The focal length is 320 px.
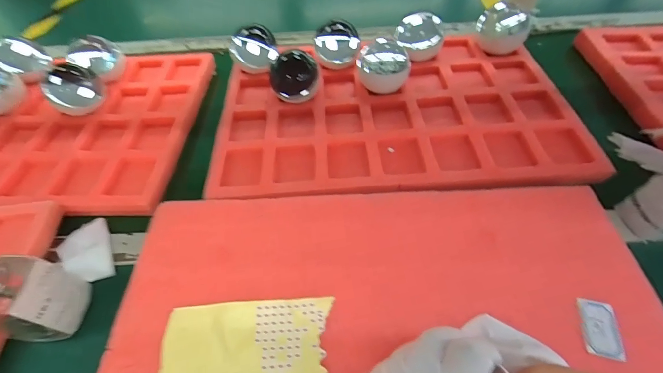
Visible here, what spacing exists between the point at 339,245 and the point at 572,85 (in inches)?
21.03

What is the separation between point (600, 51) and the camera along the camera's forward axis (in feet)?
1.70

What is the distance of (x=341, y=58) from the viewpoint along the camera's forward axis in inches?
19.80

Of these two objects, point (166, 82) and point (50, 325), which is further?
point (166, 82)

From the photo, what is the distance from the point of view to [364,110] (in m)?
0.47

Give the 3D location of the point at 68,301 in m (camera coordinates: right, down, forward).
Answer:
(-0.252, 0.110, 0.308)

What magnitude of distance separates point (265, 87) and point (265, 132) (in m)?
0.12

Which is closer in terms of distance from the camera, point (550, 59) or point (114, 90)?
point (114, 90)

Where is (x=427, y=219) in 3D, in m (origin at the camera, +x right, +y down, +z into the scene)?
(0.106, 0.037, 0.357)

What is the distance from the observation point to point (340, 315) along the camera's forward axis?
298 mm

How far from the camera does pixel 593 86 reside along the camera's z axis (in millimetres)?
531

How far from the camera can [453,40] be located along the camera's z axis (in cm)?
58.8

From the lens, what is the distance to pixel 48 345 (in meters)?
0.33

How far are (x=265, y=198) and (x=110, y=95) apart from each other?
0.35 m

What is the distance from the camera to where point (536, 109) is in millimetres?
467

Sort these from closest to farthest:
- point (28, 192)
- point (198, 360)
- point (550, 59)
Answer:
point (198, 360)
point (28, 192)
point (550, 59)

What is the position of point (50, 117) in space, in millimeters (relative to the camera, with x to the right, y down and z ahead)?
(-433, -106, 493)

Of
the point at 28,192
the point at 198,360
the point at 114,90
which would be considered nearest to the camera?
the point at 198,360

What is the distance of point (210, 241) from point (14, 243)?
0.22 metres

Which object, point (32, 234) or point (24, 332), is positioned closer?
point (24, 332)

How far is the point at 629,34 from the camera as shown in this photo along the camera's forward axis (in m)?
0.55

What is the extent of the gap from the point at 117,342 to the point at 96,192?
0.21 metres

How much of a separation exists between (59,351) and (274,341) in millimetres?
245
